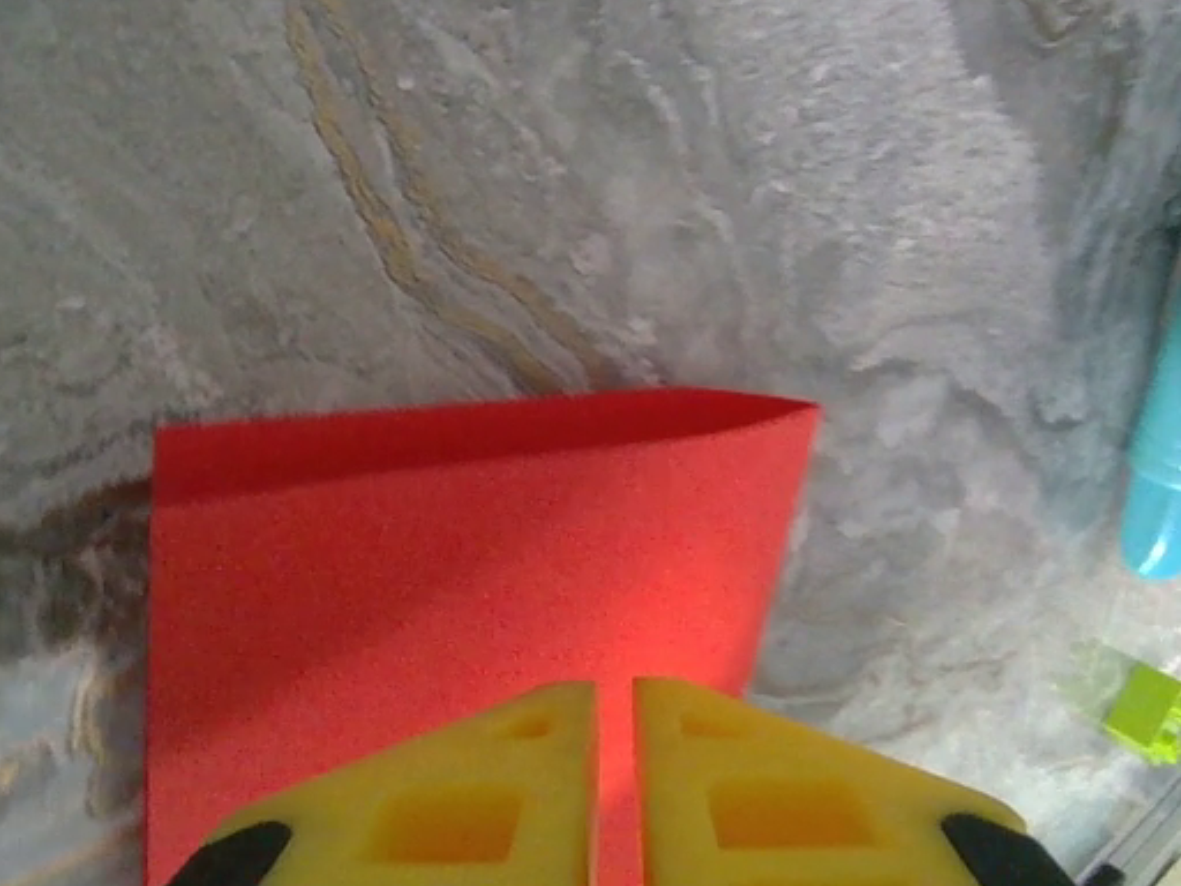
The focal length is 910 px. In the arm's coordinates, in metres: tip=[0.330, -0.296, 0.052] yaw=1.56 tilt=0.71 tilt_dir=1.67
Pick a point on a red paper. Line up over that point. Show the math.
Red paper: at (372, 575)
Spot straight below the gripper: (451, 593)
Gap right in the image ≈ -0.010 m
Gap up in the image ≈ 0.007 m
Image right, in the arm's axes = (cos(yaw), sin(yaw)) = (cos(1.56), sin(1.56)) = (0.011, 1.000)
Image up, in the arm's axes = (-sin(yaw), cos(yaw)) = (-1.000, 0.011)
Move = gap right × image right + gap up × image up = -0.010 × (0.011, 1.000) + 0.007 × (-1.000, 0.011) = (-0.007, -0.010) m
Target = tip + move = (0.330, -0.296) + (-0.007, -0.010) = (0.323, -0.306) m
Distance to move = √((-0.007)² + (-0.010)²) = 0.012 m
Already lined up (within 0.02 m)? 0.012 < 0.02, so yes
